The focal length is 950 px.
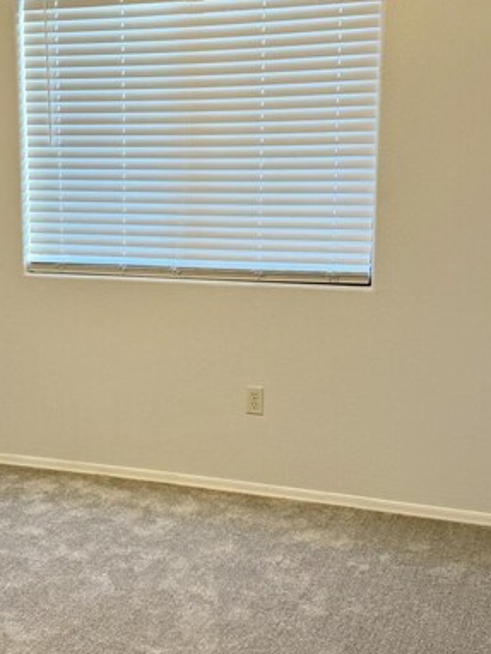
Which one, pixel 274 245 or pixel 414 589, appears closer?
pixel 414 589

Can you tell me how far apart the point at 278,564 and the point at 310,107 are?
5.92 feet

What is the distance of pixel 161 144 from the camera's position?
4102 mm

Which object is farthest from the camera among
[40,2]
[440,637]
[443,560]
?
[40,2]

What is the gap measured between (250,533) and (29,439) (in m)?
1.30

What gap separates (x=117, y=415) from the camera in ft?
14.1

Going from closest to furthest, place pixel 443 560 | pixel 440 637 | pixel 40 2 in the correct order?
pixel 440 637 → pixel 443 560 → pixel 40 2

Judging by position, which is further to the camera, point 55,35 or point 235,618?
point 55,35

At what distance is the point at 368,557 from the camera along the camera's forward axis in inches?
139

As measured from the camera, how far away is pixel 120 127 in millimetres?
4150

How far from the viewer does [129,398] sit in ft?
14.0

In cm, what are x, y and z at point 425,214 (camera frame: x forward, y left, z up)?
(379, -69, 44)

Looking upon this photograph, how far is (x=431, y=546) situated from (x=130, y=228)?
1.84 meters

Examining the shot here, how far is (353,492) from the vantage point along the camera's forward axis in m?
4.05

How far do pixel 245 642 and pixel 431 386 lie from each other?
1.43m

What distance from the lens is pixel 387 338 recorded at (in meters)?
3.90

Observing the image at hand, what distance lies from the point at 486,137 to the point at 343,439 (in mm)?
1326

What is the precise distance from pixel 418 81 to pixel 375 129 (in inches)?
9.5

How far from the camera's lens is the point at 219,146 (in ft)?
13.2

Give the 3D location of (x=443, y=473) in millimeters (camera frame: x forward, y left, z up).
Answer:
(3915, -789, -588)

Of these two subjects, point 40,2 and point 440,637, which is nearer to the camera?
point 440,637

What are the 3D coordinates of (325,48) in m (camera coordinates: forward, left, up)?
(3.84, -0.31, 1.11)

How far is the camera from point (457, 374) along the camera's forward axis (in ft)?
12.6
